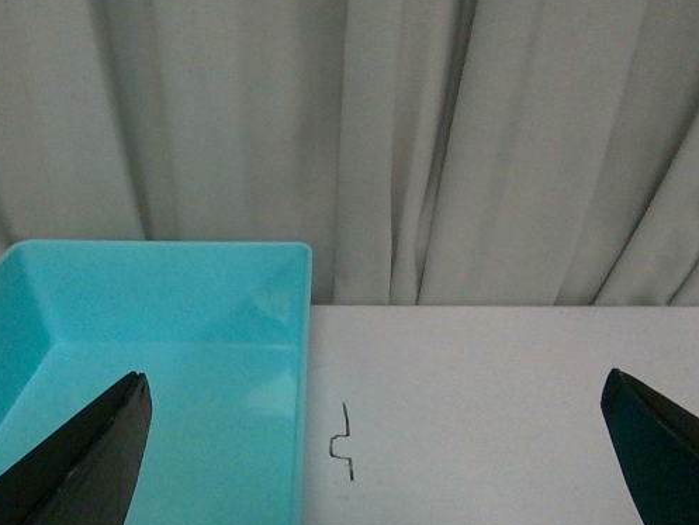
The 3D distance between the spot at pixel <561, 27> and the spot at pixel <446, 110> comes to 3.9 in.
The scene depth at the spot at pixel <594, 358> is 19.9 in.
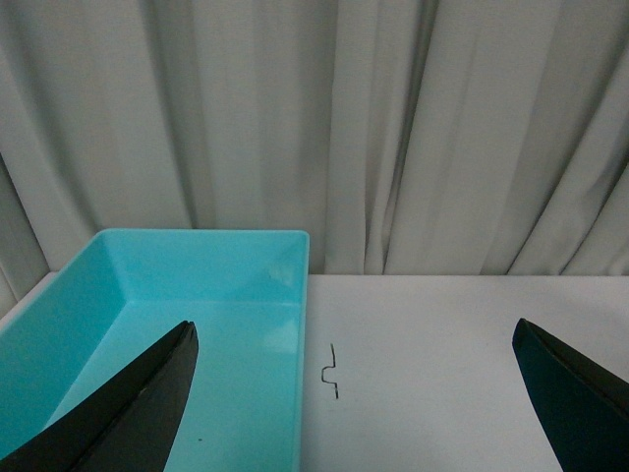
The 3D distance between the spot at pixel <65, 150> and the spot at pixel <37, 173> comes to 1.7 in.
The scene depth at the spot at pixel <65, 150> is 17.7 in.
